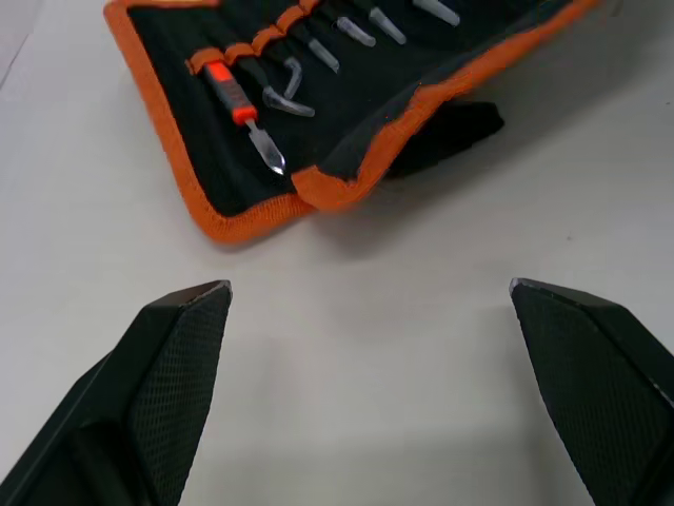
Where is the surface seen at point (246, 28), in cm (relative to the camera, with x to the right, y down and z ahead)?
(-4.3, -10.7, 19.9)

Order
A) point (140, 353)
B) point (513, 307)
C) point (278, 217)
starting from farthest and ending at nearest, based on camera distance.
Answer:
point (278, 217)
point (513, 307)
point (140, 353)

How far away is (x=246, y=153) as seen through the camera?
162 millimetres

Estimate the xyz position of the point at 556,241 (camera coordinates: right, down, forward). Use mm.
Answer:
(59, -2, 111)

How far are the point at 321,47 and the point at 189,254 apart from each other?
0.106 metres

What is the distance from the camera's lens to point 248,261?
0.142 metres

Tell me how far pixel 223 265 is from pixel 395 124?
7.4 cm

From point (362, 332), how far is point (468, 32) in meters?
0.121

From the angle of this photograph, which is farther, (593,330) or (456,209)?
(456,209)

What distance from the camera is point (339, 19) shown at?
185 mm

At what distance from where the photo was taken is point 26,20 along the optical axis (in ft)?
0.964

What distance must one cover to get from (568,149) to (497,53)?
0.040 meters

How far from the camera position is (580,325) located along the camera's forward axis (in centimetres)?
7.3

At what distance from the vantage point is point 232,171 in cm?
15.7

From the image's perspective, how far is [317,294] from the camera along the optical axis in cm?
12.8

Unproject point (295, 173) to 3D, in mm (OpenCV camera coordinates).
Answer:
(-15, -28, 150)

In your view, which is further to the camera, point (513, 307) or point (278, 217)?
point (278, 217)

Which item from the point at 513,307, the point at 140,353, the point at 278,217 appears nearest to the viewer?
the point at 140,353

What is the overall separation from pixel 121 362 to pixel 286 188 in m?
0.096

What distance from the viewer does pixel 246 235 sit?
0.476ft

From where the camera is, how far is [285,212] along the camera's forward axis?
0.477 ft

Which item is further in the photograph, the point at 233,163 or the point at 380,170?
the point at 233,163

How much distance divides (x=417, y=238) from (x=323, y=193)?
0.032m
